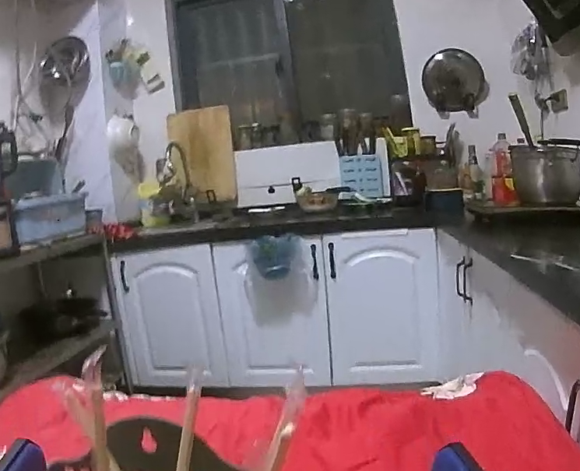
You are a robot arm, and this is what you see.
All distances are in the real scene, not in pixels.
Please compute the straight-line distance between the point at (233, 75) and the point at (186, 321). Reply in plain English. That's roughly 1.3m.
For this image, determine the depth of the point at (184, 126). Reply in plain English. Roughly 2.3m.
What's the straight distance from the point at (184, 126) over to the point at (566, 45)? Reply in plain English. 1.7m or so.
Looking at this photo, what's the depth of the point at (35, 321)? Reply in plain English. That's 1.6m.
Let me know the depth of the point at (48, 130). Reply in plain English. That's 2.0m.
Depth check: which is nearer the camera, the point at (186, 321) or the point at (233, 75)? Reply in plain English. It looks like the point at (186, 321) is nearer.
